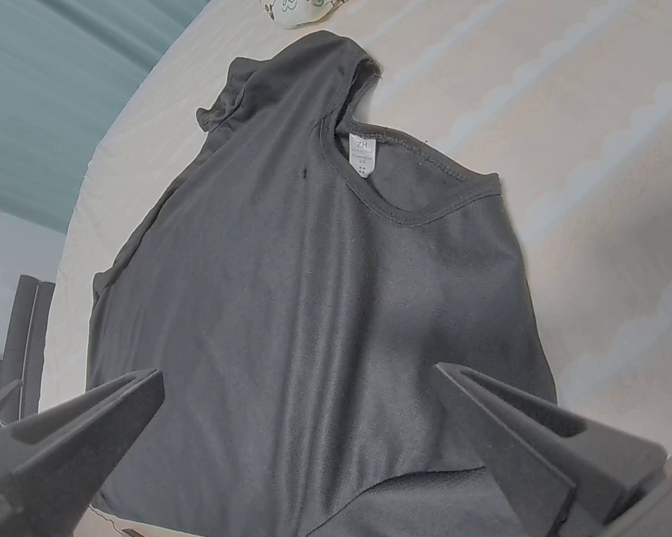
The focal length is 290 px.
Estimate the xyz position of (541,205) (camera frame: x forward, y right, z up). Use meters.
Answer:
(0.142, 0.112, 0.030)

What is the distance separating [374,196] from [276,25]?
377 millimetres

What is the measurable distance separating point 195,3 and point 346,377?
1.67m

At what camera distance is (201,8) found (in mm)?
982

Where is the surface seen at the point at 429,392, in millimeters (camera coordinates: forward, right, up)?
(146, 48, -63)

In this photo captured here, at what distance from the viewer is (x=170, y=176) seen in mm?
399

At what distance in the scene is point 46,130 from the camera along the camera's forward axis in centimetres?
113.0

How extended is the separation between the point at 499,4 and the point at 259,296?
1.027 ft

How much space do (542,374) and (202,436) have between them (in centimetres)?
24.7

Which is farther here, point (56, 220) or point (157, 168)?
point (56, 220)

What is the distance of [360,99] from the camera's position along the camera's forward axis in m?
0.22

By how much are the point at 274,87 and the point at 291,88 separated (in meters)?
0.02

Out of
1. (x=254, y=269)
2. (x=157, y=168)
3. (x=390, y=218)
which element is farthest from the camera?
(x=157, y=168)

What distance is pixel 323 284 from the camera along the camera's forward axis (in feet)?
0.64

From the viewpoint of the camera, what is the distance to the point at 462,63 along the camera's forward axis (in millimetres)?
183

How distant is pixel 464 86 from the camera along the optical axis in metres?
0.18

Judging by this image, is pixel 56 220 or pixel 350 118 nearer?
pixel 350 118

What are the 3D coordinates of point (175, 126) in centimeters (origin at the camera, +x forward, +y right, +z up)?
(46.1, -30.0, 26.6)

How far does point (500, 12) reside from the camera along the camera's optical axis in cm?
17.0

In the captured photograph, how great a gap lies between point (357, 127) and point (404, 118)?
0.119 ft

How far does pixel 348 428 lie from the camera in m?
0.16

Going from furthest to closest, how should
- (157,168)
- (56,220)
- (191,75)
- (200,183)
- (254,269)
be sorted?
1. (56,220)
2. (191,75)
3. (157,168)
4. (200,183)
5. (254,269)

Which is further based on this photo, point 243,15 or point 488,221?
point 243,15
